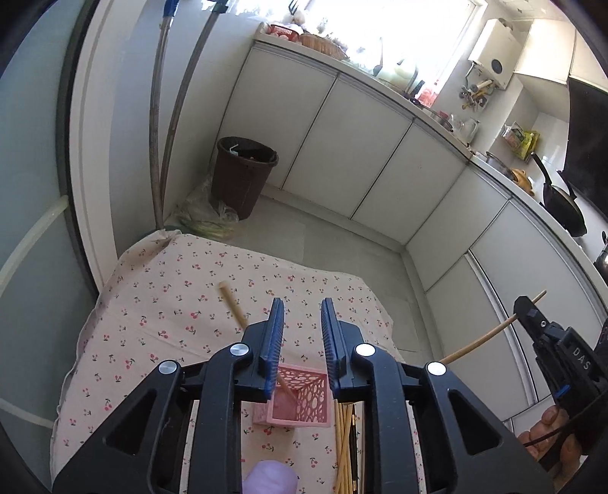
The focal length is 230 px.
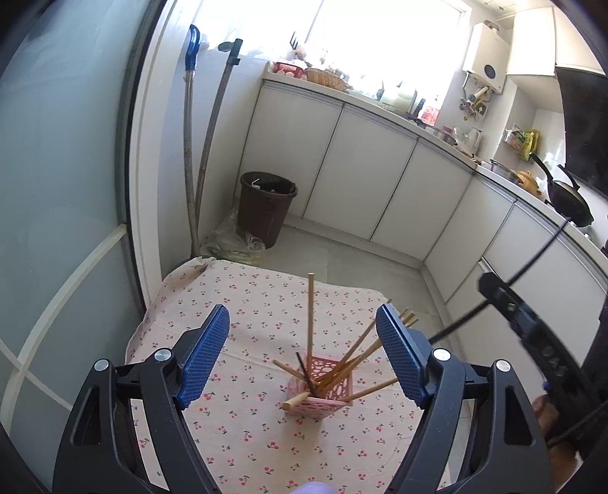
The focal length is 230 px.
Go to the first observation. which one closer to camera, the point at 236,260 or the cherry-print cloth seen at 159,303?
Of the point at 236,260 and the cherry-print cloth seen at 159,303, nearest the camera position is the cherry-print cloth seen at 159,303.
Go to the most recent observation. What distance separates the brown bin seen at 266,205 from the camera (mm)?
The brown bin seen at 266,205 lies at roughly 948 millimetres from the camera.
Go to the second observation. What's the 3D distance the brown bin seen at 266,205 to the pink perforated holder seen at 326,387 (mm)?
Between the brown bin seen at 266,205 and the pink perforated holder seen at 326,387, the distance is 770 millimetres.
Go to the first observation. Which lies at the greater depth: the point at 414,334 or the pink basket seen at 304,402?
Of the point at 414,334 and the pink basket seen at 304,402, the camera is farther from the point at 414,334.
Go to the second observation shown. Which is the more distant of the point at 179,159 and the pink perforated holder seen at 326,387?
Out of the point at 179,159 and the pink perforated holder seen at 326,387, the one further from the camera is the point at 179,159.
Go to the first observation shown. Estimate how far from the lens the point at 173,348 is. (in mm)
In camera coordinates, the point at 173,348 has a depth of 291 millimetres.
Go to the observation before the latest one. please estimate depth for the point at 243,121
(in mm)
The distance from the camera to the point at 243,121 is 949 millimetres.
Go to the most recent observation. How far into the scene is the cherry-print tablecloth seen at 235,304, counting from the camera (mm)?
The cherry-print tablecloth seen at 235,304 lies at roughly 470 millimetres from the camera.
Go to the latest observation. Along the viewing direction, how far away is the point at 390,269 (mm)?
Relative to the camera, the point at 390,269 sits at a depth of 1324 millimetres.
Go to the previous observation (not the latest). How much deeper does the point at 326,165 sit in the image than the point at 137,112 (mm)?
Seen from the camera, the point at 326,165 lies further off than the point at 137,112 by about 733 millimetres.
